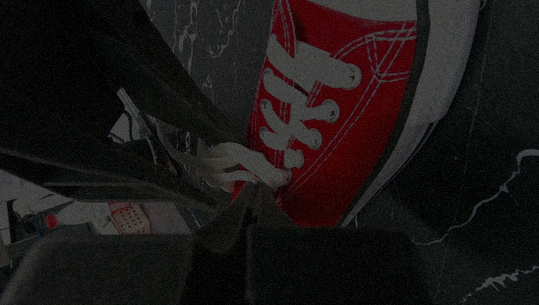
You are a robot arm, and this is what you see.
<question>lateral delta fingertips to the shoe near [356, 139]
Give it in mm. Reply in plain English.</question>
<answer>Measured sideways from the fingers, the position of the shoe near [356, 139] is 44 mm right.</answer>
